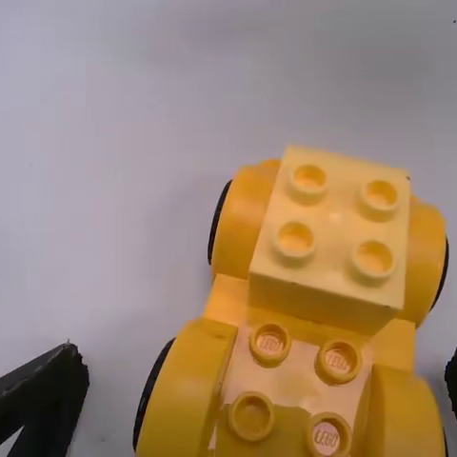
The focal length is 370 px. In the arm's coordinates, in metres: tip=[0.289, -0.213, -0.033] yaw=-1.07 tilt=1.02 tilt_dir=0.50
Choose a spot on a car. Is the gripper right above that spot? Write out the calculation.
Car: pixel (282, 323)
Going straight down, the gripper lands at: (263, 367)
Gap right in the image ~ 0.005 m
Gap up in the image ~ 0.007 m
Image right, in the arm's axes = (cos(yaw), sin(yaw)) = (cos(-1.07), sin(-1.07)) = (0.480, -0.877)
Image up, in the arm's axes = (-sin(yaw), cos(yaw)) = (0.877, 0.480)
Move = gap right * image right + gap up * image up = 0.005 * (0.480, -0.877) + 0.007 * (0.877, 0.480) = (0.009, -0.001) m
Target = tip + move = (0.289, -0.213) + (0.009, -0.001) = (0.298, -0.214) m
Length of the move = sqrt(0.009**2 + (-0.001)**2) = 0.009 m
Lined up (within 0.02 m)? 0.009 < 0.02, so yes
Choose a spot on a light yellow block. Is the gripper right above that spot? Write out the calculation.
Light yellow block: pixel (335, 224)
Going straight down, the gripper lands at: (263, 367)
Gap right in the image ~ 0.016 m
Gap up in the image ~ 0.022 m
Image right, in the arm's axes = (cos(yaw), sin(yaw)) = (cos(-1.07), sin(-1.07)) = (0.480, -0.877)
Image up, in the arm's axes = (-sin(yaw), cos(yaw)) = (0.877, 0.480)
Move = gap right * image right + gap up * image up = 0.016 * (0.480, -0.877) + 0.022 * (0.877, 0.480) = (0.027, -0.003) m
Target = tip + move = (0.289, -0.213) + (0.027, -0.003) = (0.316, -0.216) m
Length of the move = sqrt(0.027**2 + (-0.003)**2) = 0.027 m
Lined up (within 0.02 m)? 0.027 >= 0.02, so no
